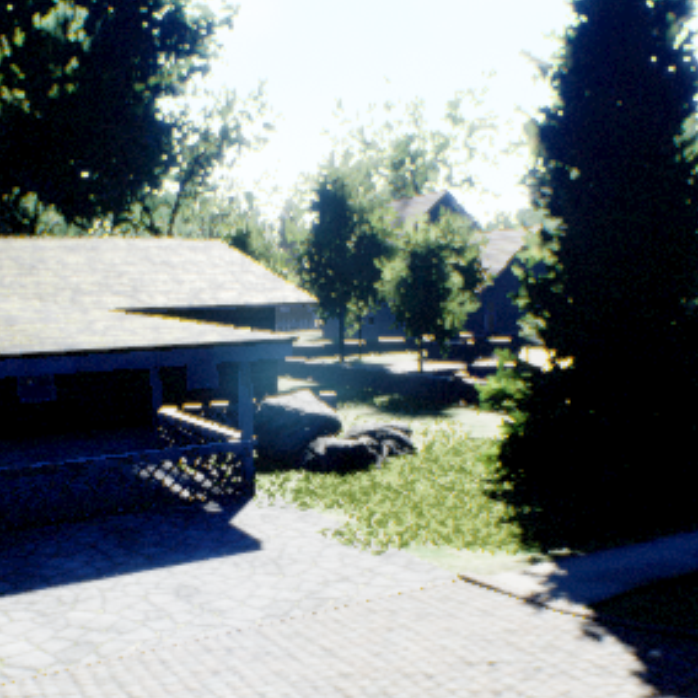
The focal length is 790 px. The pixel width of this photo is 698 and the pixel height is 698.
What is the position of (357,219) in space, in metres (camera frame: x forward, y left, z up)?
(34.83, -0.16, 5.13)

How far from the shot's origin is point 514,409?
49.9 feet

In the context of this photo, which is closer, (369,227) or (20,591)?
(20,591)

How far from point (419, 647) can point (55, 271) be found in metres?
18.8

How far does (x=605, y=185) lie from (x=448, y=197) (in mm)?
51543

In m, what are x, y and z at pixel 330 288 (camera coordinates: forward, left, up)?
(34.66, 0.95, 2.32)

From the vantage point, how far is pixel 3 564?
34.8 feet

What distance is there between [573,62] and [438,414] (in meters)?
11.2

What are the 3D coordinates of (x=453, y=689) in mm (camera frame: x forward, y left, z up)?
(7118, -980, -3212)

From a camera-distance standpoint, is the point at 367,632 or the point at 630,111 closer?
the point at 367,632

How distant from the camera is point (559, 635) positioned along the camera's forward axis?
8.38 m

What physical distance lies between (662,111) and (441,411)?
11621 mm

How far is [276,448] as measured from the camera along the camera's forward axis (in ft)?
57.2

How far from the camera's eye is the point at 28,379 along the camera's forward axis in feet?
116

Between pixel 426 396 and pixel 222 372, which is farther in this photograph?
pixel 426 396

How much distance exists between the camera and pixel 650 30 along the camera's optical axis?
51.8 feet

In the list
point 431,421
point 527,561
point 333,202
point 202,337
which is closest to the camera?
point 527,561

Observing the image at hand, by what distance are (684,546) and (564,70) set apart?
8.92m

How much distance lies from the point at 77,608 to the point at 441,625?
4.40 metres

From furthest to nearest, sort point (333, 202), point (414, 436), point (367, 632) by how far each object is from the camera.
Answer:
point (333, 202) > point (414, 436) > point (367, 632)

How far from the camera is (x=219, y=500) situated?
561 inches

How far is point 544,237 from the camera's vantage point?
16.5 m

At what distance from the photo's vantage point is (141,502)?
46.3ft
